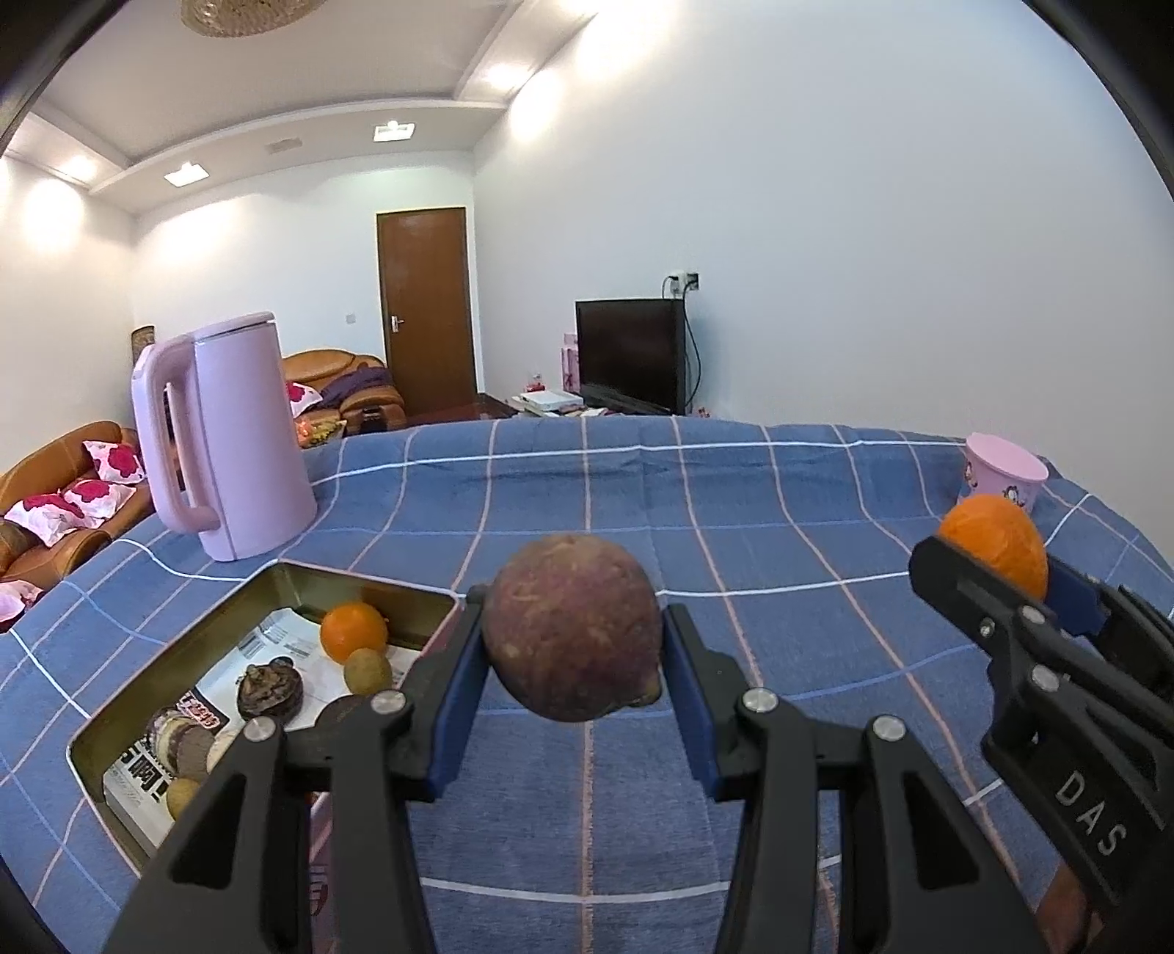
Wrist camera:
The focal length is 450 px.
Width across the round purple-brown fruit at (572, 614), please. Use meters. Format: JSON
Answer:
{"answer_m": 0.04}
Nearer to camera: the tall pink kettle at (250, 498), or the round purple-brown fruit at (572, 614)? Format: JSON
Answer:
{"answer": "round purple-brown fruit"}
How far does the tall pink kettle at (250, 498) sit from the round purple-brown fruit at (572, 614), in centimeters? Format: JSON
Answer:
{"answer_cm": 37}
